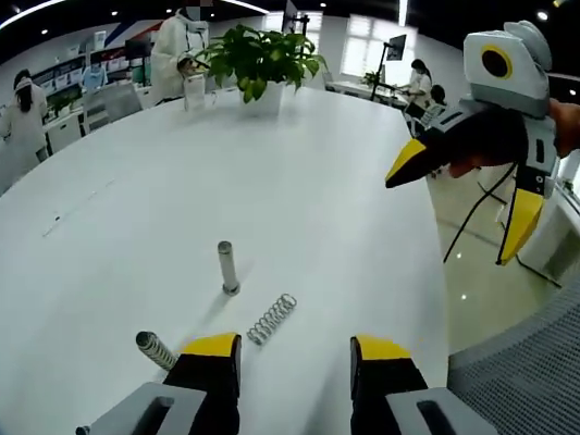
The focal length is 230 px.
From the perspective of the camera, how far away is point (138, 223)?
264 mm

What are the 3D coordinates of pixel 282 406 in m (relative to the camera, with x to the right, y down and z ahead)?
(-0.007, 0.137, 0.126)

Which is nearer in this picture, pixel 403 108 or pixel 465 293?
pixel 465 293

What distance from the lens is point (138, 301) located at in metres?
0.178

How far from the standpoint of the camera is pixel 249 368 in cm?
14.9

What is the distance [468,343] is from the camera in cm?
89.8

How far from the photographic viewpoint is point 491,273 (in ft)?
4.371

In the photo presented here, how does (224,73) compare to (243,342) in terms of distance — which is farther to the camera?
(224,73)

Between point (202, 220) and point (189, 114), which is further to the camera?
point (189, 114)

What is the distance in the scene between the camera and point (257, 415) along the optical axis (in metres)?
0.118

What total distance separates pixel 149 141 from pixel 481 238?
2.575 m

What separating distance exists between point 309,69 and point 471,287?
1.691m

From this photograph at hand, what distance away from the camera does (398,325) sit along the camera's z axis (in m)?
0.186

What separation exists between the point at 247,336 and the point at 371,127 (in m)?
0.831

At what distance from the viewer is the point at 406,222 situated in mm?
321

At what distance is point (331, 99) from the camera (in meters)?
1.263

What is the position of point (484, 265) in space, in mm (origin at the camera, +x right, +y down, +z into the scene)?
(1647, 380, 1398)

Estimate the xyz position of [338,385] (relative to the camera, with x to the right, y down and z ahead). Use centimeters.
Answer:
(3.7, 13.0, 14.1)

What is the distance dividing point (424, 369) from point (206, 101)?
1168mm

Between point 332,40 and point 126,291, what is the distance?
588.4 centimetres

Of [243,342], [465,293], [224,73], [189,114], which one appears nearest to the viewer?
[243,342]

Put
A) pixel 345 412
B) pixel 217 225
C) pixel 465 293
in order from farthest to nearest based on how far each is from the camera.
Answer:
pixel 465 293 → pixel 217 225 → pixel 345 412

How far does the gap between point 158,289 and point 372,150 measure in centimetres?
56.5
